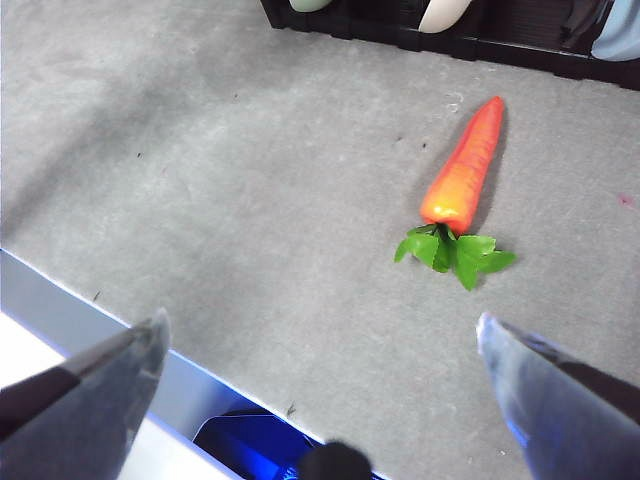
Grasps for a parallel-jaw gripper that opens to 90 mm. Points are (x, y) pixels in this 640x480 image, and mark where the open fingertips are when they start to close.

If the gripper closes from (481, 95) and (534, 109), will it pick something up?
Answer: No

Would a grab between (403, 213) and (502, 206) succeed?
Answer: Yes

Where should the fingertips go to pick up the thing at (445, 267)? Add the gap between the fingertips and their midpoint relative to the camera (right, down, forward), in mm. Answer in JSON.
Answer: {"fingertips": [[431, 172], [498, 195]], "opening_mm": 57, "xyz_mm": [110, -45, 367]}

